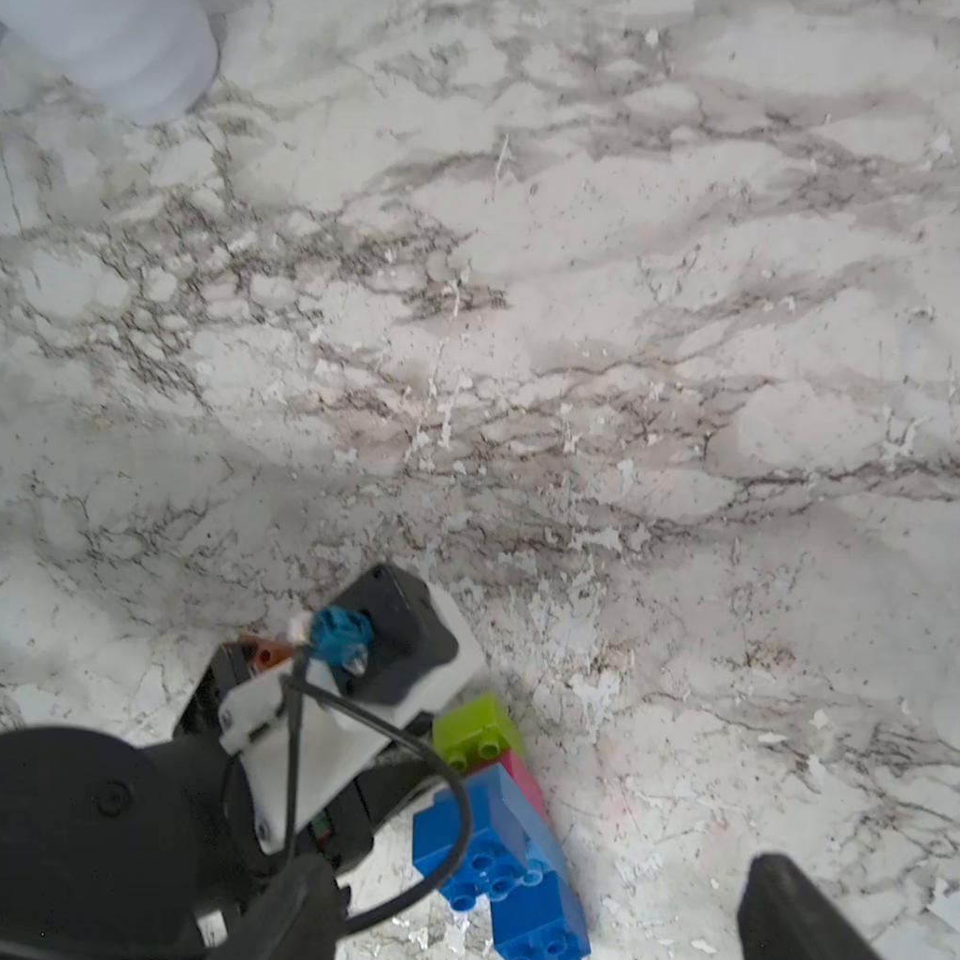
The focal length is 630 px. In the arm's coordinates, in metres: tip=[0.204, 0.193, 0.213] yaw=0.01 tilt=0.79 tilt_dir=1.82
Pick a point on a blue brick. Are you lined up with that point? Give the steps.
Blue brick: pixel (539, 920)
Going straight down, the gripper lands at: (630, 799)
Gap right in the image ≈ -0.033 m
Gap up in the image ≈ -0.039 m
Image right, in the arm's axes = (cos(yaw), sin(yaw)) = (cos(0.01), sin(0.01)) = (1.000, 0.010)
Image up, in the arm's axes = (-sin(yaw), cos(yaw)) = (-0.010, 1.000)
Move = gap right × image right + gap up × image up = -0.033 × (1.000, 0.010) + (-0.039) × (-0.010, 1.000) = (-0.033, -0.039) m
New position = tip + move = (0.204, 0.193) + (-0.033, -0.039) = (0.171, 0.154) m
Distance to move = √((-0.033)² + (-0.039)²) = 0.051 m
Lined up (within 0.02 m)? 0.051 ≥ 0.02, so no
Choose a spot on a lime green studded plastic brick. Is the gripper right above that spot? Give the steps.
Lime green studded plastic brick: pixel (471, 733)
Going straight down, the gripper lands at: (630, 799)
Gap right in the image ≈ -0.065 m
Gap up in the image ≈ 0.027 m
Image right, in the arm's axes = (cos(yaw), sin(yaw)) = (cos(0.01), sin(0.01)) = (1.000, 0.010)
Image up, in the arm's axes = (-sin(yaw), cos(yaw)) = (-0.010, 1.000)
Move = gap right × image right + gap up × image up = -0.065 × (1.000, 0.010) + 0.027 × (-0.010, 1.000) = (-0.065, 0.026) m
New position = tip + move = (0.204, 0.193) + (-0.065, 0.026) = (0.139, 0.219) m
Distance to move = √((-0.065)² + 0.026²) = 0.070 m
Lined up (within 0.02 m)? 0.070 ≥ 0.02, so no
